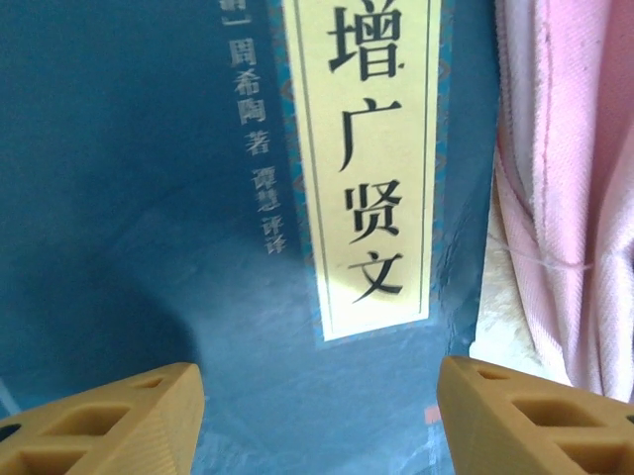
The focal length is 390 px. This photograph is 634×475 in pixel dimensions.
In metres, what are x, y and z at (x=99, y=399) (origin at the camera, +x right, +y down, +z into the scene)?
(-0.041, 0.032, 0.073)

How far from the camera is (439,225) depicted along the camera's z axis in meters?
0.10

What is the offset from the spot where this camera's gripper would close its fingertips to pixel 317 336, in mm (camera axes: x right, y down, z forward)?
(0, -7, 9)

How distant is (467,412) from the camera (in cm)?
7.7

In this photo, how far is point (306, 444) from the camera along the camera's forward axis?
4.75 inches

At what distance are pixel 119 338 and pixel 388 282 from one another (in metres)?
0.07

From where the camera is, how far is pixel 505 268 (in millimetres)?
115

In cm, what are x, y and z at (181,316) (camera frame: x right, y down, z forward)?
(-3.1, 1.9, 9.1)

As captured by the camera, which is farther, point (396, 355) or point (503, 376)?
point (396, 355)

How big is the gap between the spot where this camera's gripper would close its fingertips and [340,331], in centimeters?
1.5

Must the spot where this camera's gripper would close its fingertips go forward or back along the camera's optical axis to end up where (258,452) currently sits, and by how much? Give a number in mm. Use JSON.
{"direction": "forward", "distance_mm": 24}

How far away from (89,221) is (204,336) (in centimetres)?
3.8

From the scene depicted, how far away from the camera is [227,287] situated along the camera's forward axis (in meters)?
0.09

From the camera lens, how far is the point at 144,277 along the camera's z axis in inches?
3.36

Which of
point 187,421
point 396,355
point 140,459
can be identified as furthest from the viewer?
point 396,355

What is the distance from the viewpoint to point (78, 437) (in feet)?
0.20

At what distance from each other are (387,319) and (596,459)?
53 millimetres

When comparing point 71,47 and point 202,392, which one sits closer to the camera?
point 71,47

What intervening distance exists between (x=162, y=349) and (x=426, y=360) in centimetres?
7.5

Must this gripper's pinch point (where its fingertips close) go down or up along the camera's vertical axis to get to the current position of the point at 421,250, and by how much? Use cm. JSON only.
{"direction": "up", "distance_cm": 3.0}

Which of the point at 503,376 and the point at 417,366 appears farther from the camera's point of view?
the point at 417,366

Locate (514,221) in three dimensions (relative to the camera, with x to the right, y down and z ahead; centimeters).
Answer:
(5.4, -0.4, 10.3)

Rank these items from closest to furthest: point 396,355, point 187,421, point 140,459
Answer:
point 140,459
point 187,421
point 396,355

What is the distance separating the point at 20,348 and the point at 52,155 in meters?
0.05

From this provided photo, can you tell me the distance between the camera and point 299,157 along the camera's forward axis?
0.267 feet

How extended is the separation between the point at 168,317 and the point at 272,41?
0.06 m

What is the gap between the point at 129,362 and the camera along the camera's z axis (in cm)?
9.3
